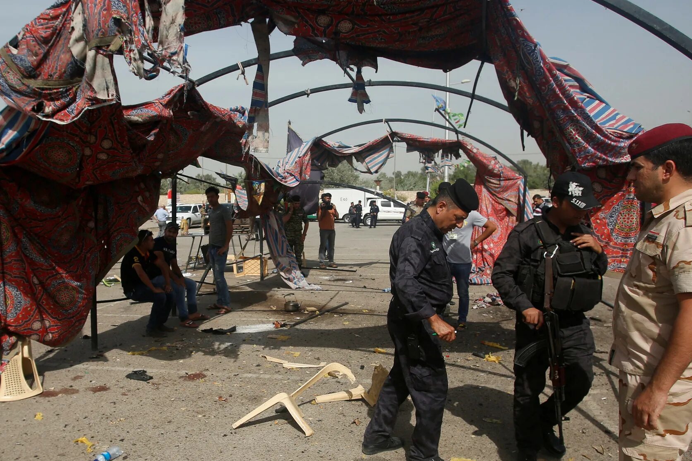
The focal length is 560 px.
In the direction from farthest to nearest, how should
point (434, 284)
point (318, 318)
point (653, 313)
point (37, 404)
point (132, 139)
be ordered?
point (318, 318), point (132, 139), point (37, 404), point (434, 284), point (653, 313)

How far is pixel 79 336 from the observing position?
7288 mm

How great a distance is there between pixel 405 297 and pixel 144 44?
2560mm

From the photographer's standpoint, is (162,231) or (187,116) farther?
(162,231)

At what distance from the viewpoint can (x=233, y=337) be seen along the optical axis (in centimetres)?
759

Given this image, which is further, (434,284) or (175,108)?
(175,108)

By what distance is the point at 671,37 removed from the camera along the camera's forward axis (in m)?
4.09

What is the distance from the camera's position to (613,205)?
692cm

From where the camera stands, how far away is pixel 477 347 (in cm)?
740

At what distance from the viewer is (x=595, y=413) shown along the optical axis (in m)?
5.20

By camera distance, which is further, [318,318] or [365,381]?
[318,318]

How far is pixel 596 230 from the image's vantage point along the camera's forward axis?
720 cm

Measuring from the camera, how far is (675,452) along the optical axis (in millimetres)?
2603

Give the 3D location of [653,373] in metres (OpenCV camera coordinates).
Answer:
(1.36, 0.66, 2.69)

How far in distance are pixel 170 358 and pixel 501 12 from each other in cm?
498

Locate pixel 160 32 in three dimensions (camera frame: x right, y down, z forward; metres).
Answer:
(-1.33, -1.39, 3.95)

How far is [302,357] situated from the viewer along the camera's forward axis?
6.72m

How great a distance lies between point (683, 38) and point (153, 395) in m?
5.06

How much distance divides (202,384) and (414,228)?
3.04 m

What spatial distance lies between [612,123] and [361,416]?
3.45m

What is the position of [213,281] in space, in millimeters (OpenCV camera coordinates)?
(-3083, 1175, 12458)

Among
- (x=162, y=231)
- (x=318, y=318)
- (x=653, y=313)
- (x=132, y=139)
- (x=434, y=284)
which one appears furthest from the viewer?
(x=162, y=231)

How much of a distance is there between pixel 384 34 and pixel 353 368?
3.50 m
